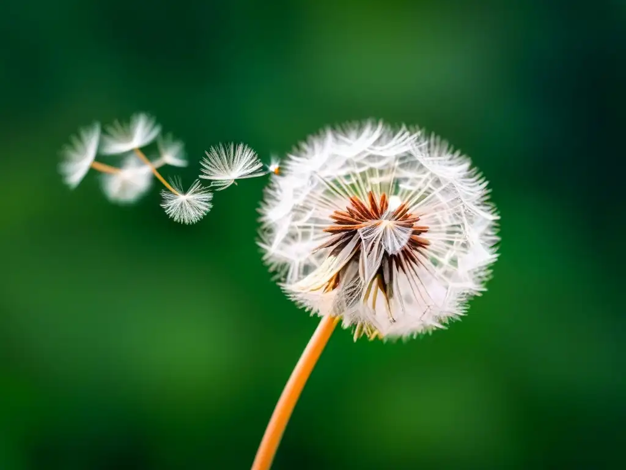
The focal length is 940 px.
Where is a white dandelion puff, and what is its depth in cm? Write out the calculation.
Position in the image: (380, 230)
Edges: (265, 198), (493, 260)
Apparent span = sqrt((493 - 265)^2 + (260 - 198)^2) = 236 px
True span: about 4.4 cm
Distance = focal length * true span / apparent span = 940 * 4.4 / 236 = 17.5 cm
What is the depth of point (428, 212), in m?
0.178
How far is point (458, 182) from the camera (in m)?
0.175
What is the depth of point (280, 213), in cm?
18.2
